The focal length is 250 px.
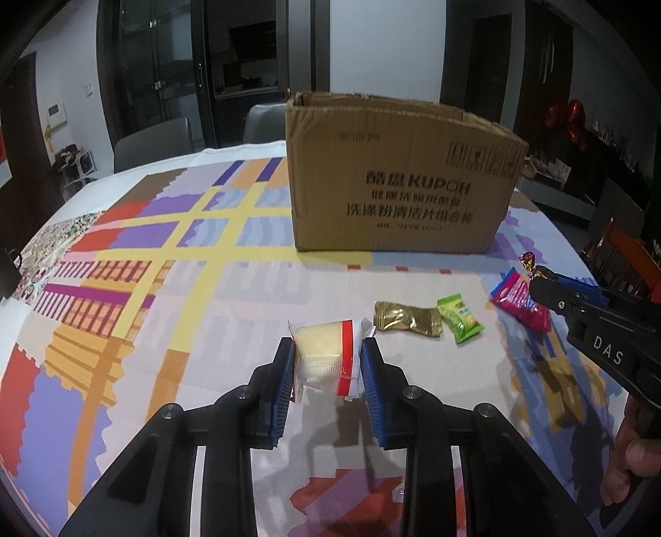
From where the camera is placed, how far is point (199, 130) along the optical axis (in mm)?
1289

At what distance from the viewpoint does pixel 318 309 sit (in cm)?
21.9

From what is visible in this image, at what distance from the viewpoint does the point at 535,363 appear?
0.17m

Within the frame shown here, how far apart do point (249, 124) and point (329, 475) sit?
75.9 centimetres

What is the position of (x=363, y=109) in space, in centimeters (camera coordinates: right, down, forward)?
(2.7, -12.9, 15.9)

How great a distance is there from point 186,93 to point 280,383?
3538mm

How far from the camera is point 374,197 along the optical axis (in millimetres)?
218

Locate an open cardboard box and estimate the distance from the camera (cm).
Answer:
(397, 182), 20.6 cm

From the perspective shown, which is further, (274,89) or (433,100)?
(274,89)

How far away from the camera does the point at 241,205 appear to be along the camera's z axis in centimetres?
35.0

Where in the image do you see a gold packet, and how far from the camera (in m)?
[407, 319], 0.199 m

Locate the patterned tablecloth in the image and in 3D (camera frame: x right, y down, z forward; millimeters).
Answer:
[165, 298], at (-168, 18, 226)

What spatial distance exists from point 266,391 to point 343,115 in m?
0.19

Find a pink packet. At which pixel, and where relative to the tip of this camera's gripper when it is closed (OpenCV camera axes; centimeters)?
(521, 304), offset (19.2, -1.2, 6.6)

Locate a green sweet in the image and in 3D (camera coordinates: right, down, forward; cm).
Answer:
[460,317], at (11.3, 3.1, 19.5)

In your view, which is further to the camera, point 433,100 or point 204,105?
point 204,105

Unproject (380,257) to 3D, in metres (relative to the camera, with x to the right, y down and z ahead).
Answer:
(0.056, -0.024, 0.265)

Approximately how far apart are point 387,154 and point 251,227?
192 mm

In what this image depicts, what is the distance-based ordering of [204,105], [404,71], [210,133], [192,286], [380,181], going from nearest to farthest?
[380,181], [192,286], [404,71], [204,105], [210,133]

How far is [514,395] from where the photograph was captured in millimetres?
152

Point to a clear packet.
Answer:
[326,355]

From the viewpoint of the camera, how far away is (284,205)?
1.127 ft

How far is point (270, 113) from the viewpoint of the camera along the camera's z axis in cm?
57.9
